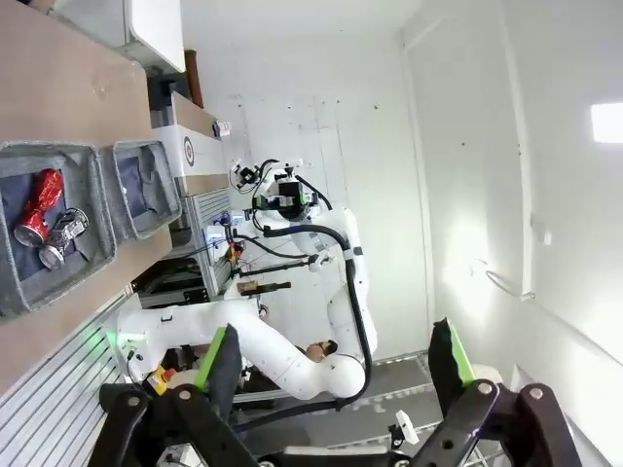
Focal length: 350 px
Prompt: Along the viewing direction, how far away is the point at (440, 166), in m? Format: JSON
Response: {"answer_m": 3.23}

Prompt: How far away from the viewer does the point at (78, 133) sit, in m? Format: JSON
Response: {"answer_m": 0.59}

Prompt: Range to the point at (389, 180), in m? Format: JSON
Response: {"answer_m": 3.72}

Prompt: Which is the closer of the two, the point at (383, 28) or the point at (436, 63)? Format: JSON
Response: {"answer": "point at (436, 63)"}

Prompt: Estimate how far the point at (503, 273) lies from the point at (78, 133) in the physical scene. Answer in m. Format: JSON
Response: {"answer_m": 2.70}

